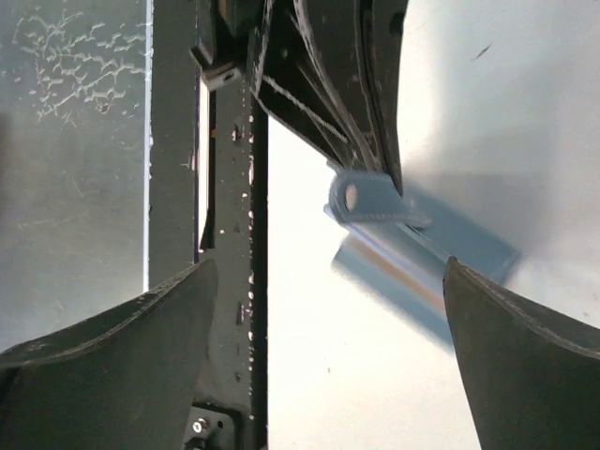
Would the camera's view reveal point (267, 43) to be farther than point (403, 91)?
No

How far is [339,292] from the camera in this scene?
0.300 metres

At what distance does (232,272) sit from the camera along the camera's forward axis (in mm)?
349

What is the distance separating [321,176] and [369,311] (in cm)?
10.8

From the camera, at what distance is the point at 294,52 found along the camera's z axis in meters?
0.163

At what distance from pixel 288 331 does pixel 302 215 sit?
9.3 cm

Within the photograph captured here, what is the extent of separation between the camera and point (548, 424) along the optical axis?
2.97 inches

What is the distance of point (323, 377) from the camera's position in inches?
12.00

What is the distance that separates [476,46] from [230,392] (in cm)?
32.5

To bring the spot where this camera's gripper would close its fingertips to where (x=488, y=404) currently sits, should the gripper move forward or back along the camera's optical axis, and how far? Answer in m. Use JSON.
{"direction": "back", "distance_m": 0.044}

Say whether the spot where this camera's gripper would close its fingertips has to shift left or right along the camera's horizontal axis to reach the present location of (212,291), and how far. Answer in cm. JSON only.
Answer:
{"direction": "left", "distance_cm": 4.2}

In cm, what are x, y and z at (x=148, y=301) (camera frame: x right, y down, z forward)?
(-3.8, 1.9, 10.5)

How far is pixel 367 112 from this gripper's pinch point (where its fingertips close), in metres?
0.062

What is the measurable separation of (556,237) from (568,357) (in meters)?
0.192

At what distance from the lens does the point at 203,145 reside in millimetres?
369

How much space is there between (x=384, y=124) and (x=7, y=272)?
541 mm

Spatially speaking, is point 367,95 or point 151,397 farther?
point 367,95

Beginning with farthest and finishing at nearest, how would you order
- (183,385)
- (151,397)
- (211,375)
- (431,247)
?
(211,375) → (431,247) → (183,385) → (151,397)

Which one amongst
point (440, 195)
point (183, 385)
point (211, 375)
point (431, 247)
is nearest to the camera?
point (183, 385)

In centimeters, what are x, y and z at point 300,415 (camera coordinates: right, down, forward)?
(0.1, 14.8, 31.4)

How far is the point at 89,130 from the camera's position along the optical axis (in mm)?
449

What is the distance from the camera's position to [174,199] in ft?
1.252

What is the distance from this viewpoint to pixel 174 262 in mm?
379

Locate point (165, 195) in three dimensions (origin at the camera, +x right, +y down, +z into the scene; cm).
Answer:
(-12.4, -2.8, 38.7)

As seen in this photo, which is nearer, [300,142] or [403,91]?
[403,91]

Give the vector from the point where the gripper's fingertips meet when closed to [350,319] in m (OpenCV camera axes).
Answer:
(0.026, 0.052, 0.146)

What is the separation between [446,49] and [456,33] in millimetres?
12
